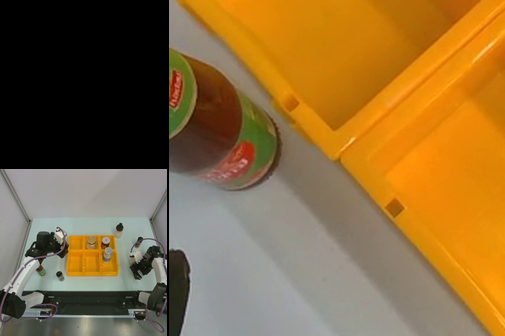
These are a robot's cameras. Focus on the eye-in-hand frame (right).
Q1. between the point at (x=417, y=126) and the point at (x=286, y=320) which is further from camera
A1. The point at (x=286, y=320)

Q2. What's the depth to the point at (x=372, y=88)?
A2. Approximately 354 mm

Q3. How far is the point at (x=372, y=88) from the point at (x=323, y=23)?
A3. Approximately 52 mm

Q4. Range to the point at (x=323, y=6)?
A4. Approximately 366 mm

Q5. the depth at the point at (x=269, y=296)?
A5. Approximately 348 mm

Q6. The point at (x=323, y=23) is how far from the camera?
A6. Approximately 365 mm

